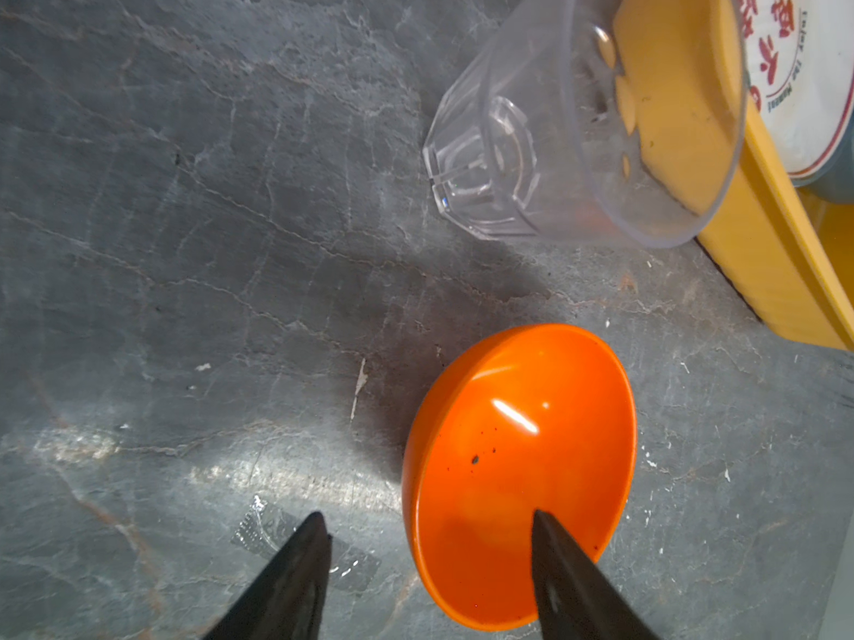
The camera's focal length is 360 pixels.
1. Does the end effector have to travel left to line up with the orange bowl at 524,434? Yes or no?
no
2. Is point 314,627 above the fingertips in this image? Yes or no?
no
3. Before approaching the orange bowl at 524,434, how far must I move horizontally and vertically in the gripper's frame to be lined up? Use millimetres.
51 millimetres to the right and 49 millimetres down
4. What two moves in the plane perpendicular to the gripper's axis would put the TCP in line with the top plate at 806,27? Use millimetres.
263 millimetres to the right and 144 millimetres up
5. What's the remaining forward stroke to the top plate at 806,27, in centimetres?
24.5 centimetres
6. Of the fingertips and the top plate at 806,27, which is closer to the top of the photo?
the top plate at 806,27
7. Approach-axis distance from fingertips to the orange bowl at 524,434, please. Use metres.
0.084 metres
